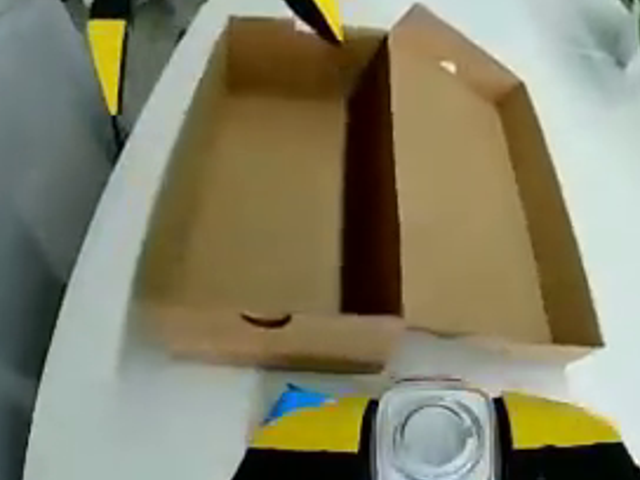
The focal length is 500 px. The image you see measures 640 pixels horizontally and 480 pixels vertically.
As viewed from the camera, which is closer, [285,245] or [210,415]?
[210,415]

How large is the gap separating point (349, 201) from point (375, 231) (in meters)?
0.076

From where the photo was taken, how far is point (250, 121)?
0.471 m

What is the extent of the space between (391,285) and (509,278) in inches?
4.38

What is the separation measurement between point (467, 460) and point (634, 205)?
1.498ft

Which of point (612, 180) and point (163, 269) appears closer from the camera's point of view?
point (163, 269)

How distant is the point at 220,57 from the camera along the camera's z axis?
0.425 m

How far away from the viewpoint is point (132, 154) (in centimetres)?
44.4

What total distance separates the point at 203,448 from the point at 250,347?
81 mm

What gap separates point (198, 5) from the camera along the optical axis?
191.6cm

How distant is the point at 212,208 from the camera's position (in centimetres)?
41.0

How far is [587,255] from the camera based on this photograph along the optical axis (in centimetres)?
40.3

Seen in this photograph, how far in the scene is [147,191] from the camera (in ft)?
1.378

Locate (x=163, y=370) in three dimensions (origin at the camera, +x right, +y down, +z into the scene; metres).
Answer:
(-0.114, 0.093, 0.333)

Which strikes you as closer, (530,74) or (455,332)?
(455,332)

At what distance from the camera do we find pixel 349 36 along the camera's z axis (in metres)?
0.432

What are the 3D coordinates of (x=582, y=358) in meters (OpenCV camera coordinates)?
(0.201, 0.100, 0.346)

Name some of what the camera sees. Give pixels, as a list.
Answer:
- open brown cardboard shoe box (363, 191)
